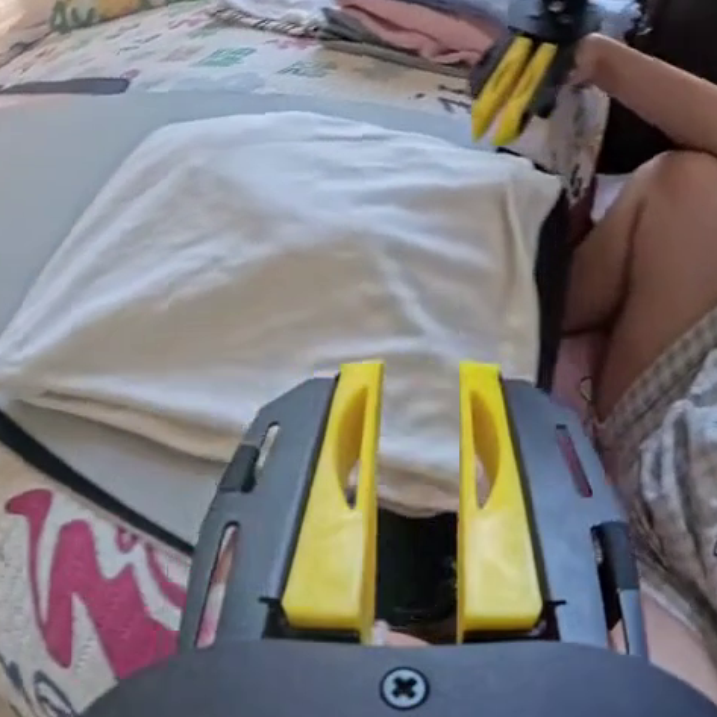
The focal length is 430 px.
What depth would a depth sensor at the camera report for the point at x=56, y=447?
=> Close to 26.8cm.
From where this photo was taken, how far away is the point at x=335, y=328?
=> Its depth is about 27.7cm.
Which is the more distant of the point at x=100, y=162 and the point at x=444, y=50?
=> The point at x=444, y=50, I'd say.
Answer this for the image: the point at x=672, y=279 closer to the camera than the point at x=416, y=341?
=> no
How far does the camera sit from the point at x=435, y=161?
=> It's roughly 33.8cm from the lens.
